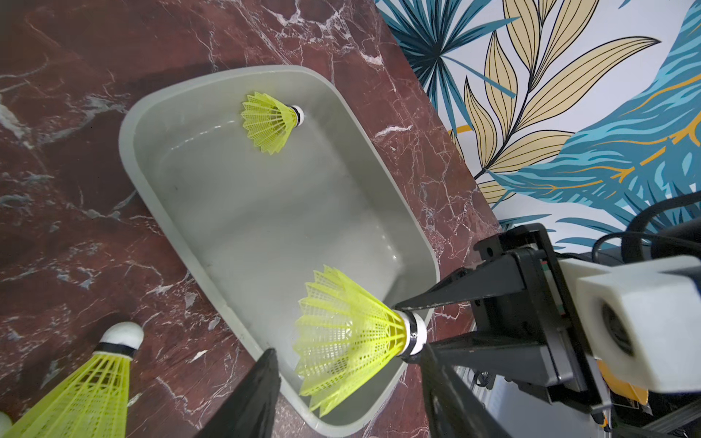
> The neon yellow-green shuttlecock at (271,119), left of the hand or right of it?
left
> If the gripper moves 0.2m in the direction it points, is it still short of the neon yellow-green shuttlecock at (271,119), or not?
Yes.
